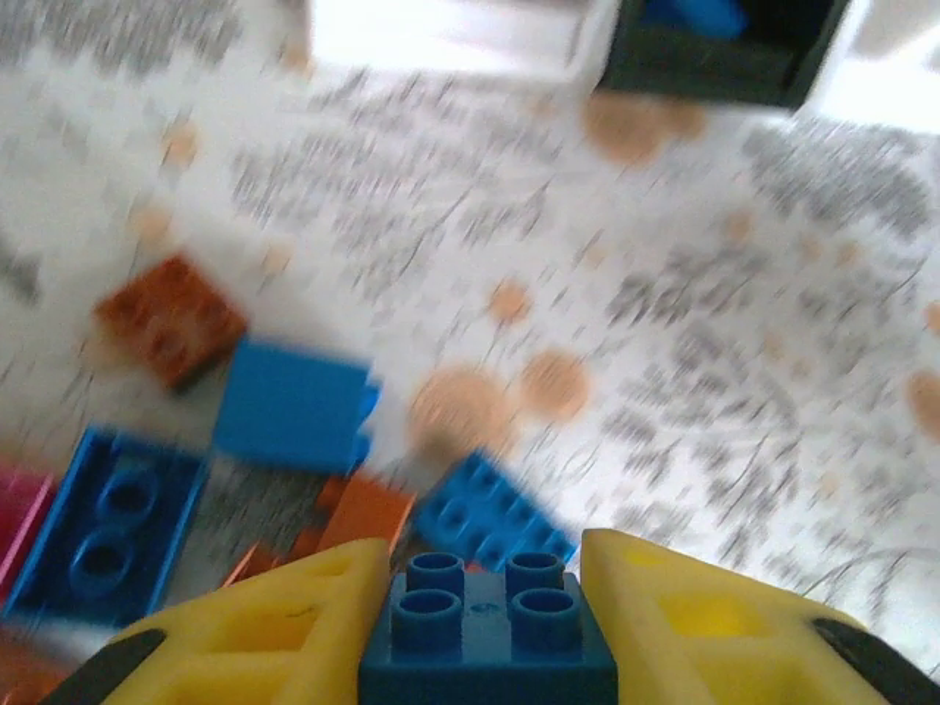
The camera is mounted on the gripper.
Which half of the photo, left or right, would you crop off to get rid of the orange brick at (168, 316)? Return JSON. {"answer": "left"}
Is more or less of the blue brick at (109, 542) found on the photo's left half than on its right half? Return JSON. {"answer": "more"}
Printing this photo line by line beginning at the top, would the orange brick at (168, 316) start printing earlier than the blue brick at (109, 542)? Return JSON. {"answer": "yes"}
